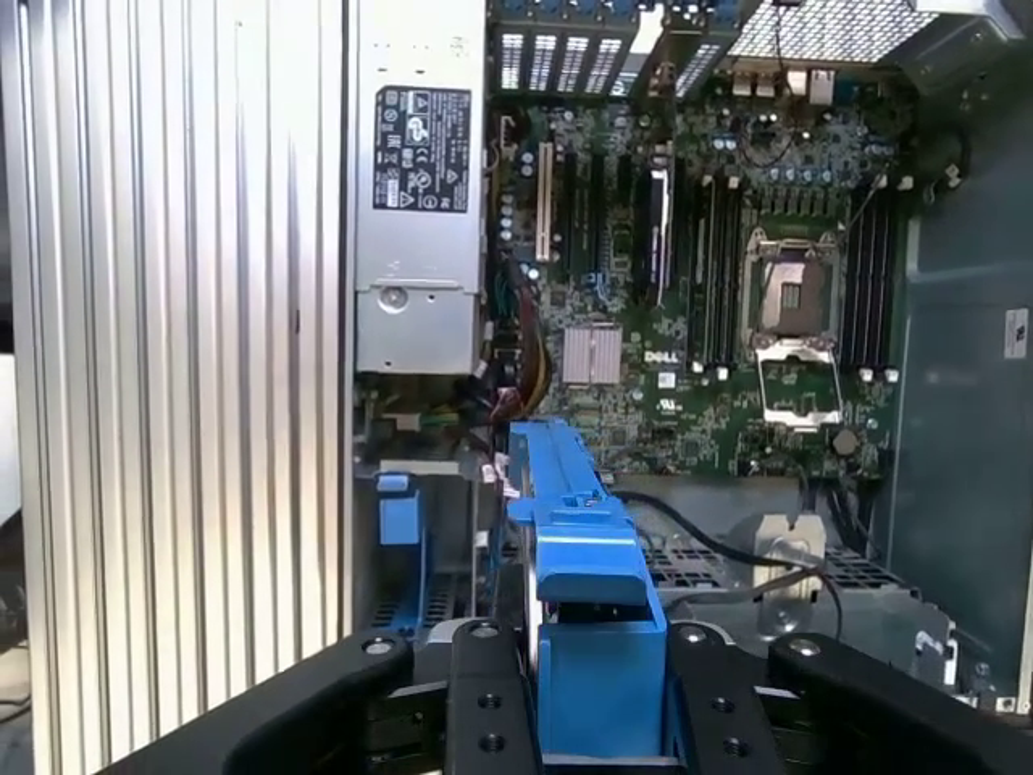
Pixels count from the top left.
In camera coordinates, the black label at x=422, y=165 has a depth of 13 inches.
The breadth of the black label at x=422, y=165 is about 2 inches.
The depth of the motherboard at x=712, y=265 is 19 inches.
